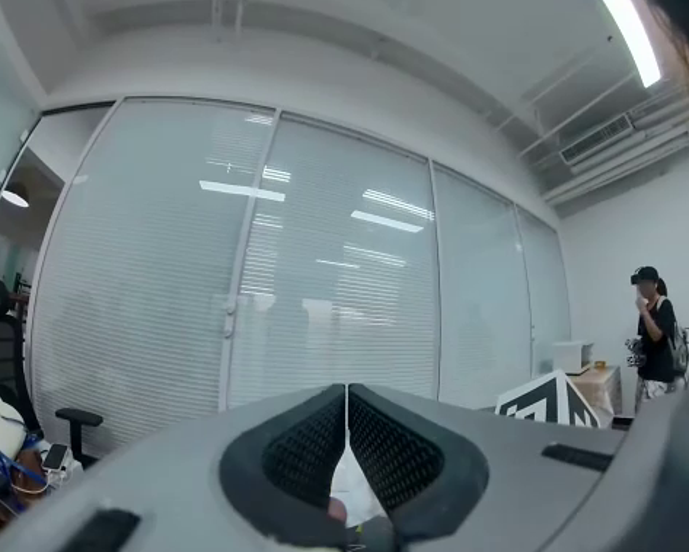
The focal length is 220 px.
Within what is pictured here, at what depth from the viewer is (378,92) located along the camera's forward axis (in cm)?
142.2

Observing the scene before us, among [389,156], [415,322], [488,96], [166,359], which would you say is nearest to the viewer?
[166,359]

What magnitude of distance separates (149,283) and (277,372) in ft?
2.192

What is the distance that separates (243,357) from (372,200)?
1014 mm

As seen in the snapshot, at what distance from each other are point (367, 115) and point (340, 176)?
61.5 cm

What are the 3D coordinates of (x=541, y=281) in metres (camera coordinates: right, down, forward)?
(1.805, 0.050, 1.620)

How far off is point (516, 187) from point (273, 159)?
2.243 meters

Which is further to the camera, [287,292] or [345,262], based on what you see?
[345,262]

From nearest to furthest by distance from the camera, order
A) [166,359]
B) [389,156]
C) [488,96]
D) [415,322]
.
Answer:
[166,359] < [415,322] < [389,156] < [488,96]

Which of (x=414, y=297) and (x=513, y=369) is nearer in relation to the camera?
(x=414, y=297)

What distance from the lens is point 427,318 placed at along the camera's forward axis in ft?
3.756

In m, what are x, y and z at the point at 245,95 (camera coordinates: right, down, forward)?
(-0.608, -1.115, 1.061)

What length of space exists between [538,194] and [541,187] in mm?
249

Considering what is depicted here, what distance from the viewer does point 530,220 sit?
5.800 ft

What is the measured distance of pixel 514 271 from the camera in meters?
1.496

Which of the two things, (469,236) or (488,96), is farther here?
(488,96)

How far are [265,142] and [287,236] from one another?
574 millimetres

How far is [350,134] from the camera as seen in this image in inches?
48.89

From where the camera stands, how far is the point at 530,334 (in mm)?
1439

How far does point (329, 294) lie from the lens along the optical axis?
100.1 cm

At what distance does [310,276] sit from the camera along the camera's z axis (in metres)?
0.991

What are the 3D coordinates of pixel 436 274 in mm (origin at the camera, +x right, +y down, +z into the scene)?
(534, -9, 1223)

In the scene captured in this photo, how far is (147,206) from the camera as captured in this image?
31.13 inches
